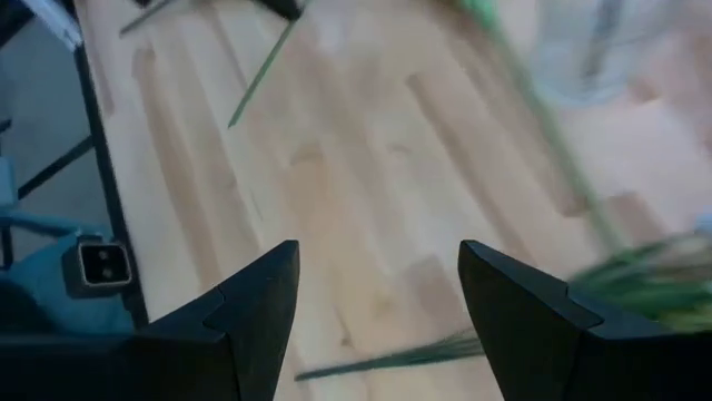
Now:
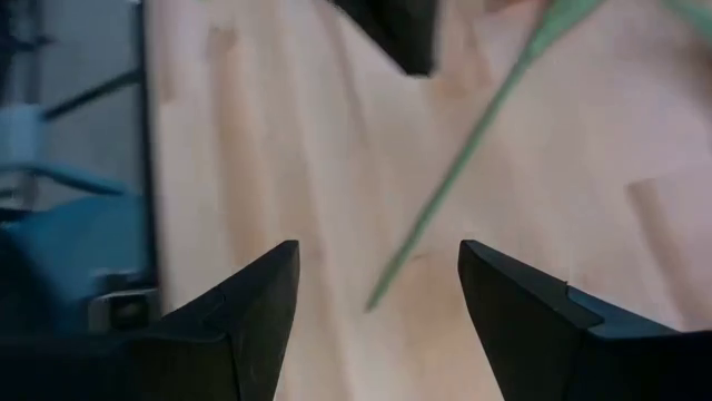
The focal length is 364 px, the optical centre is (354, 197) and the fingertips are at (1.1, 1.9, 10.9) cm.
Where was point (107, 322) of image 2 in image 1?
[82, 268]
